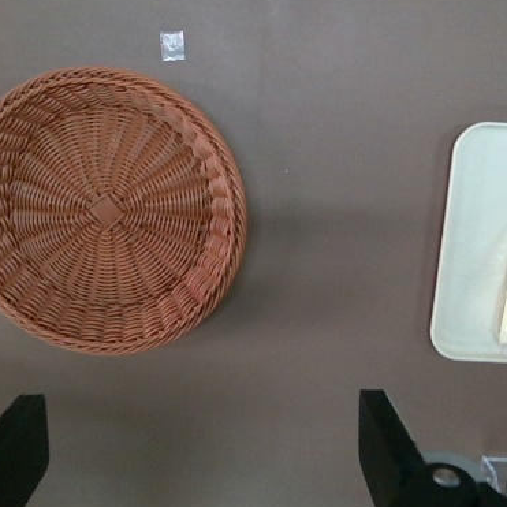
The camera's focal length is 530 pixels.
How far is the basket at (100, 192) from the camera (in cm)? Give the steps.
Real size ~ 28.8 cm
Edges: (99, 67), (99, 353)
Apparent size = 353 - 67 = 286 px
Distance = focal length * real size / apparent size = 530 * 28.8 / 286 = 53.4 cm
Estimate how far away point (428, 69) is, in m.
0.55
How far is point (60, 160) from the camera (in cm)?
56.3
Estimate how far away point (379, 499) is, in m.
0.12
